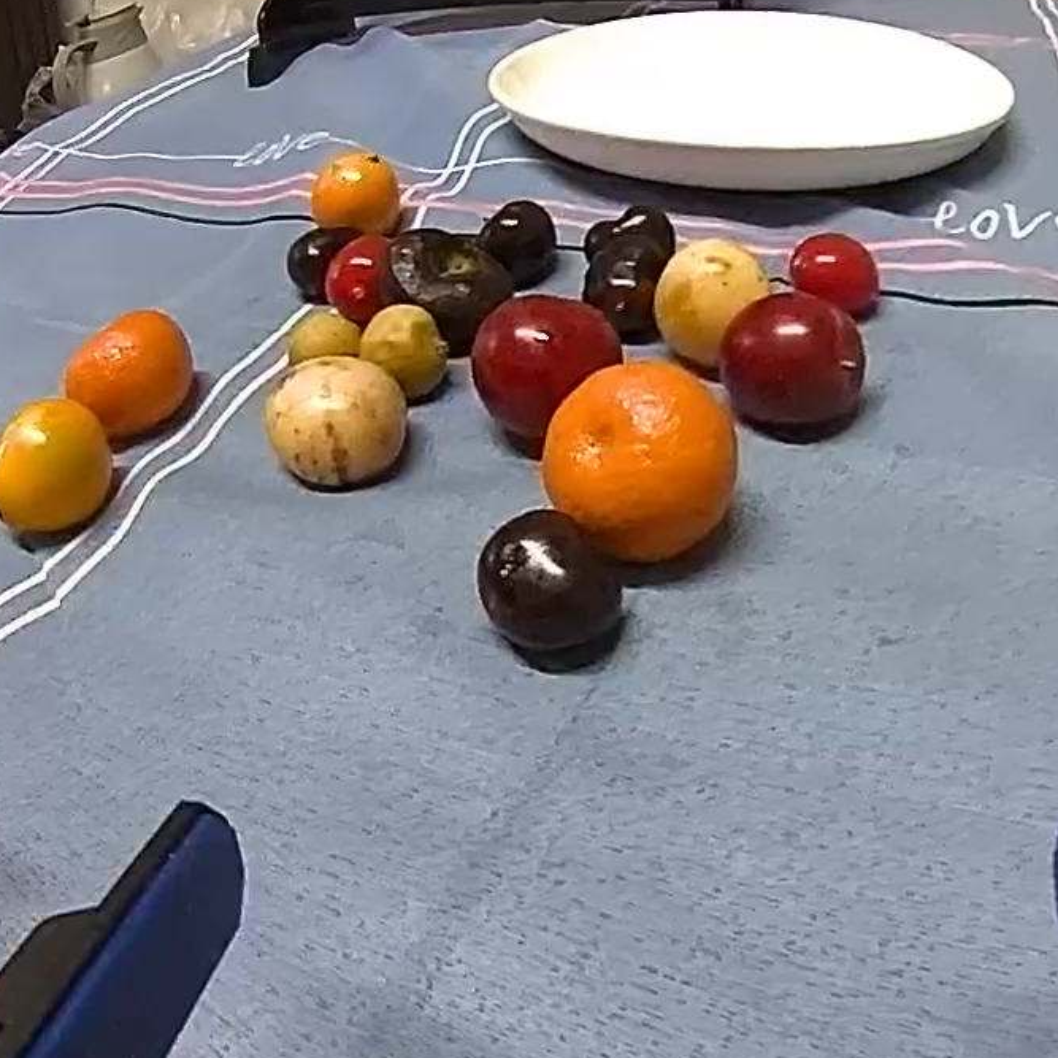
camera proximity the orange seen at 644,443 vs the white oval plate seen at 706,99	The orange.
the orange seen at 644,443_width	4.5cm.
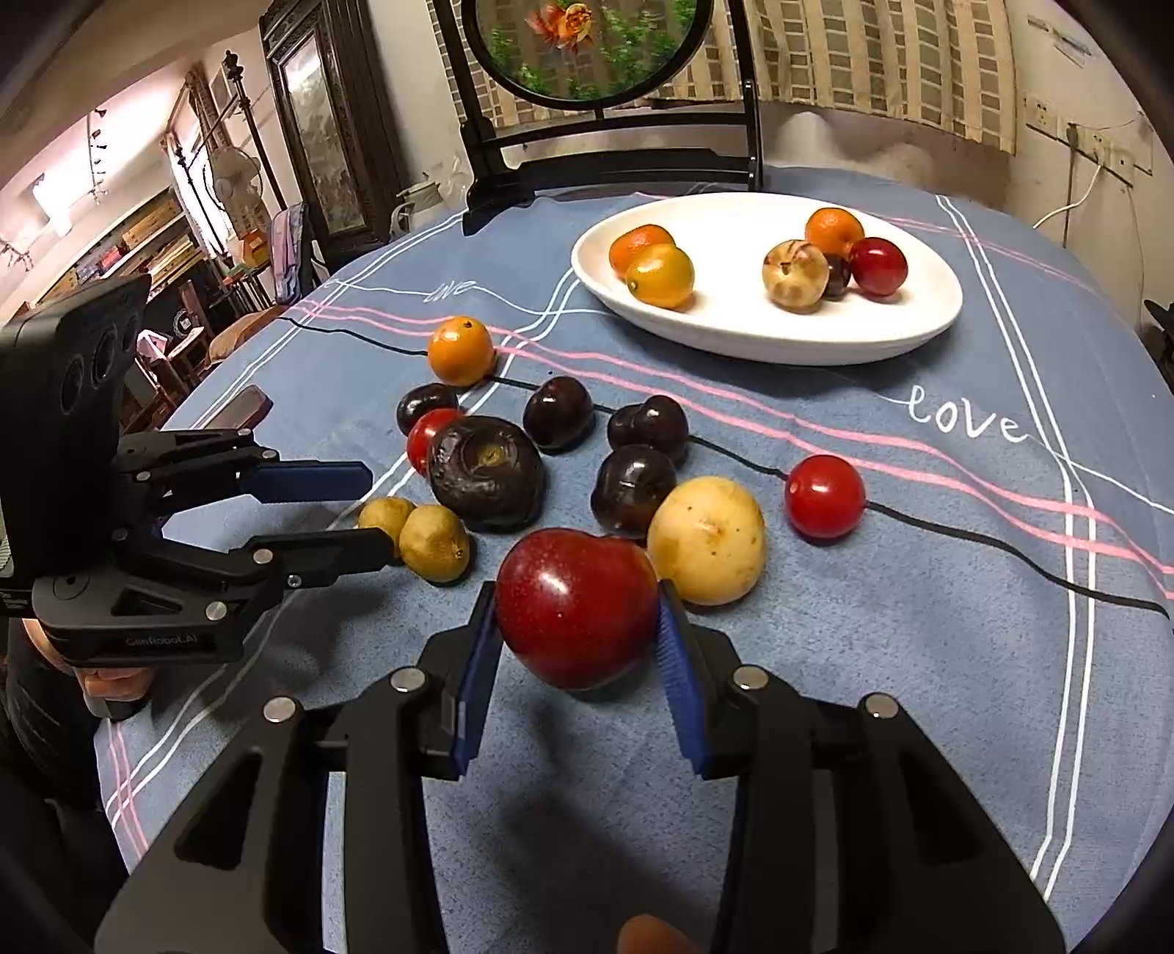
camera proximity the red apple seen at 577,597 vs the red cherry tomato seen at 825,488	The red apple.
